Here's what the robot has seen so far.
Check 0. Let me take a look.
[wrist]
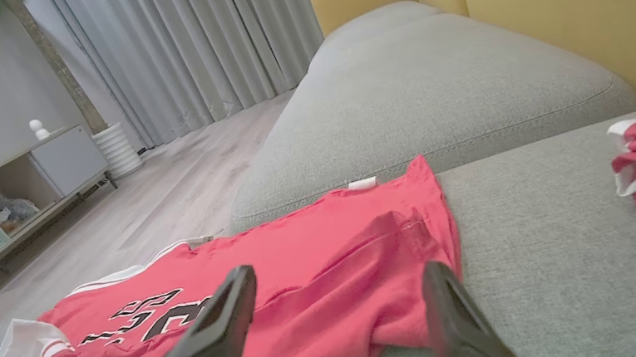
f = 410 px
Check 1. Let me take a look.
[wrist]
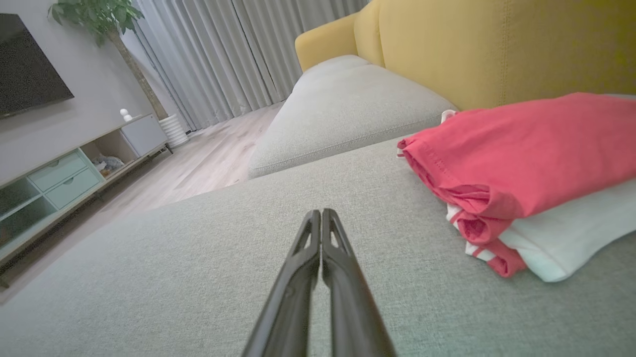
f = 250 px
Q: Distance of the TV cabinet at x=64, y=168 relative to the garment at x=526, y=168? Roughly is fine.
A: approx. 2.5 m
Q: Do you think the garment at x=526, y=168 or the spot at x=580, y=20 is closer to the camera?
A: the garment at x=526, y=168
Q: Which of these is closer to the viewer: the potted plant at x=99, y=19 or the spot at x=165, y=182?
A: the spot at x=165, y=182
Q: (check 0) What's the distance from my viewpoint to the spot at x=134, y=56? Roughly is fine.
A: approx. 3.7 m
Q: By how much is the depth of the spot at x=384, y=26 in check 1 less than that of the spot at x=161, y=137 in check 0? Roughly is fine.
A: 2.8 m
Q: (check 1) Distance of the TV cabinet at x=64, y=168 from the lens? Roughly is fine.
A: approx. 1.7 m
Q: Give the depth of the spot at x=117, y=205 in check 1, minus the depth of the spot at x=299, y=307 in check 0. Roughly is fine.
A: 1.7 m
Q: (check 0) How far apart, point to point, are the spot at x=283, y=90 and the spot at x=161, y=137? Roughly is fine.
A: approx. 1.3 m
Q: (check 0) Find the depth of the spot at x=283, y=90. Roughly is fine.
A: approx. 3.7 m
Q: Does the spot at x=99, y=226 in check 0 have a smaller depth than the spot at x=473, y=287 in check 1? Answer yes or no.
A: no
